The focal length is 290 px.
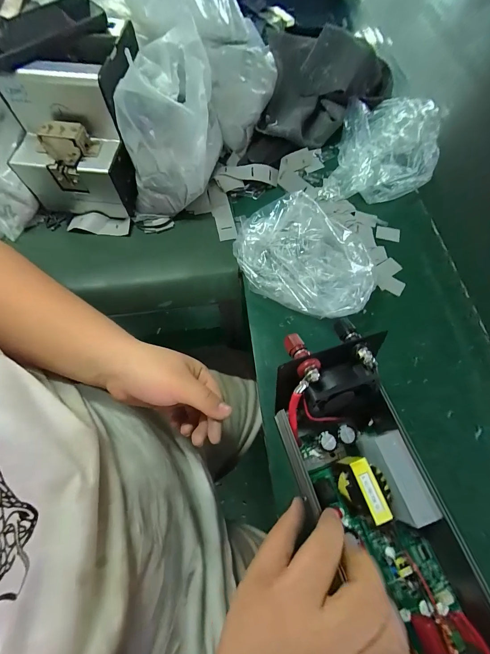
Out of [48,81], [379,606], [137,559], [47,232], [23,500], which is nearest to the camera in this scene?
[379,606]

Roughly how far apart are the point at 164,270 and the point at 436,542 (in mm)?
410

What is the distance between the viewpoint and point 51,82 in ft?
1.019

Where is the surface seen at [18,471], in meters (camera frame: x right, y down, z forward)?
(-0.152, 0.098, 0.195)

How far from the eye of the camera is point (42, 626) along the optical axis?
0.602 feet

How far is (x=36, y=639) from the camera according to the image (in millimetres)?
179

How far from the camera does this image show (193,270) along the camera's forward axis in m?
0.392

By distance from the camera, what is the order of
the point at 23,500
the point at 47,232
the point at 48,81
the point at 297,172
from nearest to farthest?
the point at 23,500, the point at 48,81, the point at 47,232, the point at 297,172

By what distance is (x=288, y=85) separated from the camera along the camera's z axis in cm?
48.8

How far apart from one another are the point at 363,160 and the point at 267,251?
0.206 metres

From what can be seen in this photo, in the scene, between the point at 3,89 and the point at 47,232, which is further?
the point at 47,232

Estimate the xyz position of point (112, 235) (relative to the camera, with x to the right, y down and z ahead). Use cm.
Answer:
(-18.3, -12.7, 40.2)

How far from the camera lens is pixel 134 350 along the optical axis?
11.08 inches

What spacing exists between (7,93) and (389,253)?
0.500m

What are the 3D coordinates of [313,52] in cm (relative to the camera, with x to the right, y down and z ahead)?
(11.0, -44.4, 46.8)

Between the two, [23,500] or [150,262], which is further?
[150,262]

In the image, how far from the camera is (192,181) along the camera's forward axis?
0.378m

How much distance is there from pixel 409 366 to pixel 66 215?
494mm

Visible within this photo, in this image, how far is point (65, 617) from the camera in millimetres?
194

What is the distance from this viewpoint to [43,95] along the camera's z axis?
12.80 inches

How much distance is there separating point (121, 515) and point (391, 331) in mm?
342

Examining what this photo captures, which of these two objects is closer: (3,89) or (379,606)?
(379,606)

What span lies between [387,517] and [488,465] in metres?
0.150
